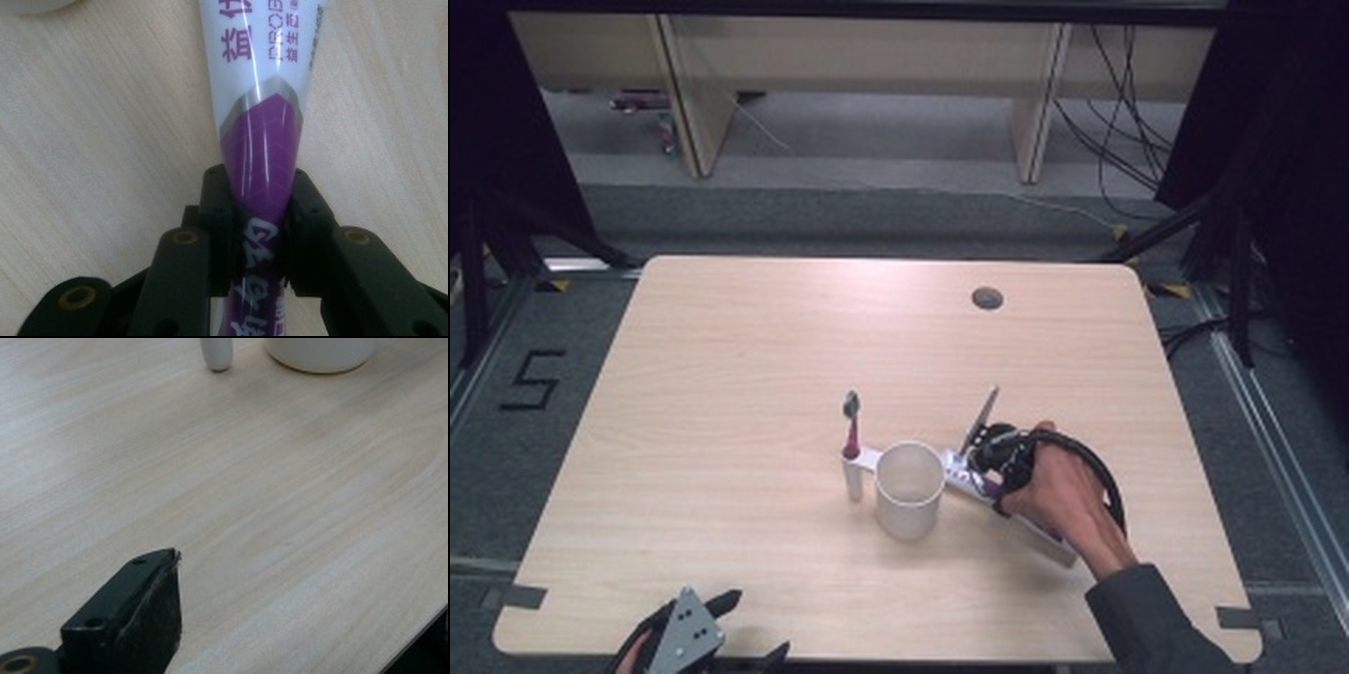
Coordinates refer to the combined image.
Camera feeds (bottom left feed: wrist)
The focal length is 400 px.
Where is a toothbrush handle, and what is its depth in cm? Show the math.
Pixel: (214, 346)
Edge pixels: (203, 349), (232, 345)
Span in the image = √((232 − 203)² + (349 − 345)²) = 29 px
True span ≈ 1.6 cm
Distance from the camera = focal length × true span / span in the image = 400 × 1.6 / 29 = 22.1 cm
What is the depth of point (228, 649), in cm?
13.5
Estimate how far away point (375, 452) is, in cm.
19.5
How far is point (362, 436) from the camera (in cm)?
20.2
